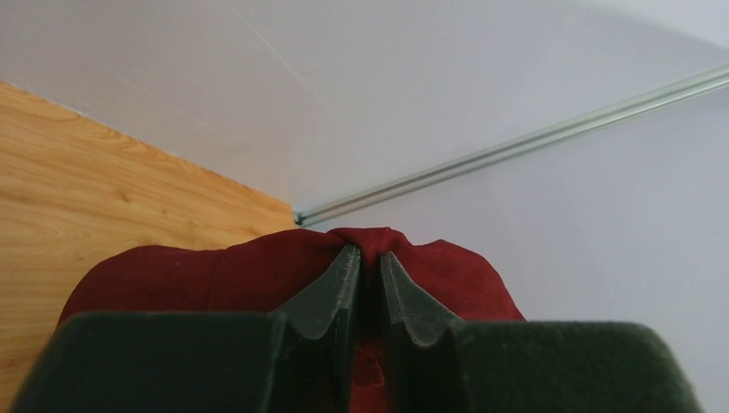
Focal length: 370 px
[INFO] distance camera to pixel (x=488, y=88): 55.8 cm
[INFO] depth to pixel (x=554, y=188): 72.7 cm
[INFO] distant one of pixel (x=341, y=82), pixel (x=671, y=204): pixel (x=671, y=204)
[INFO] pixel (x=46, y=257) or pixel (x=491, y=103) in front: pixel (x=46, y=257)
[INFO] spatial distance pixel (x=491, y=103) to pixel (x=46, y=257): 60.4 cm
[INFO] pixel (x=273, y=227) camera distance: 73.2 cm
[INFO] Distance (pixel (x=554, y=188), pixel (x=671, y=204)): 19.3 cm
